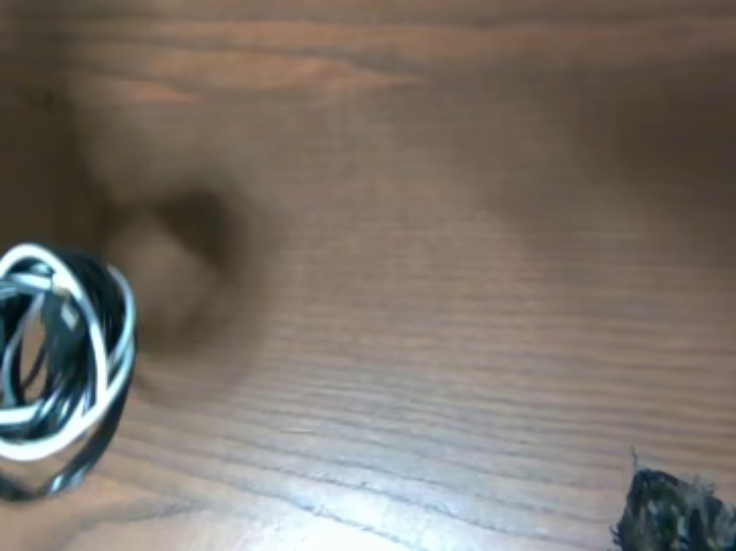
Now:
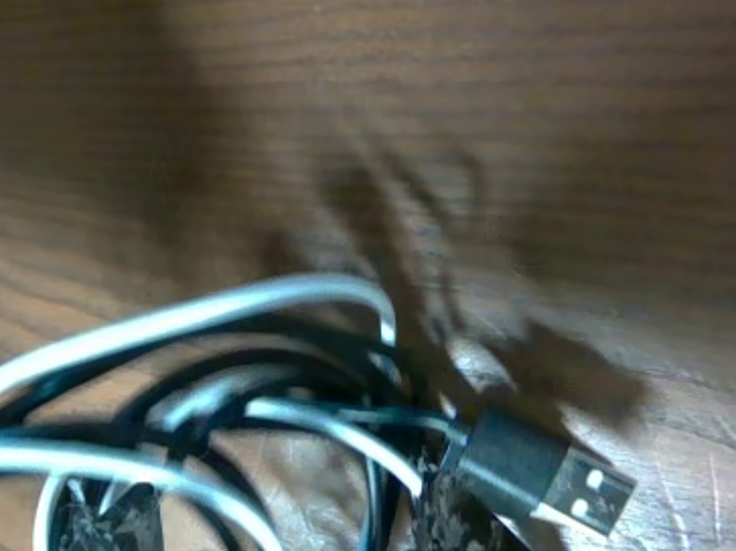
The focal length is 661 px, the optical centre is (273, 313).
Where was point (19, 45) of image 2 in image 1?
hidden
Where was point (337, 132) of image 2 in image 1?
[254, 345]
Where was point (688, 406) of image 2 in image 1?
[429, 495]
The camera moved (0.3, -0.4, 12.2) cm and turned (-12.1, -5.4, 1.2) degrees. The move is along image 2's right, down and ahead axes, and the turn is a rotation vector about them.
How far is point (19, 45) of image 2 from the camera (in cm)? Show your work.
Match in image 1: hidden, so can't triangulate
Depth by eye ≈ 19.2 cm
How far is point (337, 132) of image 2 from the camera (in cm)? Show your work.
Match in image 1: (254, 345)
Lens distortion: small
With the camera's turn undone = (254, 345) rotated by (12.1, 5.4, -1.2) degrees = (316, 204)
Disparity in y = 204 − 132 = 72 px
Pixels from centre = 204 − 313 = -109 px
Depth = (focal length × move down − pixels from centre × move ahead) / disparity = (661 × (-0.4) − (-109) × 12.2) / 72 = (-264.4 − (-1329.8)) / 72 = 1065.4 / 72 = 14.8 cm
